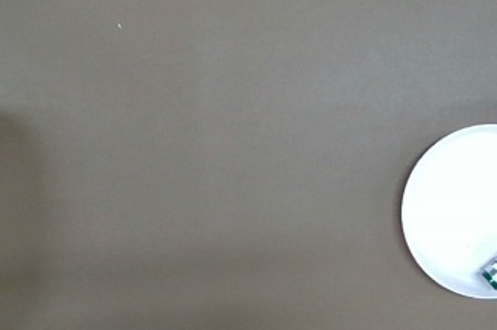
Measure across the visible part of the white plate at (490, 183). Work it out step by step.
True span ≈ 18.3 cm
Edge pixels: (490, 124), (490, 297)
Span in pixels = 297 − 124 = 173 px
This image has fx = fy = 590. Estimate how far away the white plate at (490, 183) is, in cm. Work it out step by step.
Distance from the camera = focal length × true span / span in pixels = 590 × 18.3 / 173 = 62.4 cm
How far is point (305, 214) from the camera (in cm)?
64.1
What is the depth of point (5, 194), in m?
0.651
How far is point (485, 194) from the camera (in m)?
0.629
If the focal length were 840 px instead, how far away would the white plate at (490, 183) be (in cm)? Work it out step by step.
Distance from the camera = focal length × true span / span in pixels = 840 × 18.3 / 173 = 88.9 cm
